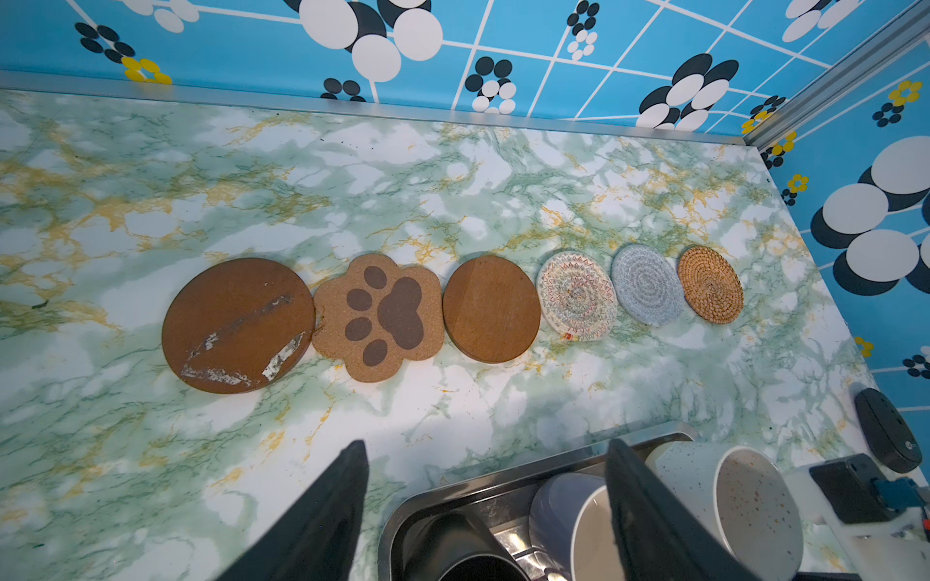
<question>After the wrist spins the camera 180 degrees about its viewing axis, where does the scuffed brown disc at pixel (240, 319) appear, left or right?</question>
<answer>right</answer>
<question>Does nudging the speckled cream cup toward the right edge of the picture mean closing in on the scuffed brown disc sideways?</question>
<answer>no</answer>
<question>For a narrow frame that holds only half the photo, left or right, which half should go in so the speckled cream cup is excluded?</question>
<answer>left</answer>
